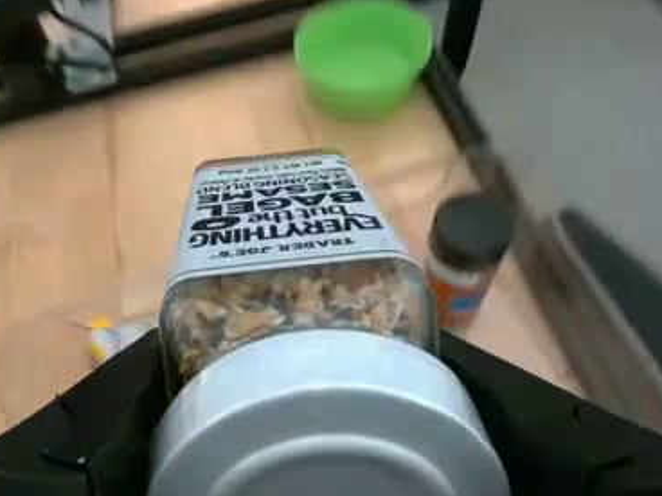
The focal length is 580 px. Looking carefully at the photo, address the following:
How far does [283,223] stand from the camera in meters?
0.102

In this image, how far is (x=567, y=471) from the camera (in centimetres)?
6.7

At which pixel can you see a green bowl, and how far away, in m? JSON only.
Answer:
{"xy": [362, 47], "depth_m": 0.556}

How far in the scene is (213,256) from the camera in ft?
0.302

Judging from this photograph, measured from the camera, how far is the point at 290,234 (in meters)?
0.098

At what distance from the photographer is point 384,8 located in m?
0.543

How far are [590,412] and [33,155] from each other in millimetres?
559

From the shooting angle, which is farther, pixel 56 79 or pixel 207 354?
pixel 56 79

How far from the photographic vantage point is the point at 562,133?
5.283 ft

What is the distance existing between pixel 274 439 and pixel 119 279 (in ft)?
1.386

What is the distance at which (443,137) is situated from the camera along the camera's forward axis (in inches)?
20.53

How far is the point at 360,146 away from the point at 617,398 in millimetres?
269

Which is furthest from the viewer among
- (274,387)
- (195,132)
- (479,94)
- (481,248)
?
(479,94)

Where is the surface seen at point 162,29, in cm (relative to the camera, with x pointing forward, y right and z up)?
(57.9, -17.3, 22.5)

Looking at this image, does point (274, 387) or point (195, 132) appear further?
point (195, 132)

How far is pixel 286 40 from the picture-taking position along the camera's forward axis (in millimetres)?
579

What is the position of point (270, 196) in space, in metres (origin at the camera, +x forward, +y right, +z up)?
(0.114, -0.012, 0.010)

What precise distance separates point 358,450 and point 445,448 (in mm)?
10
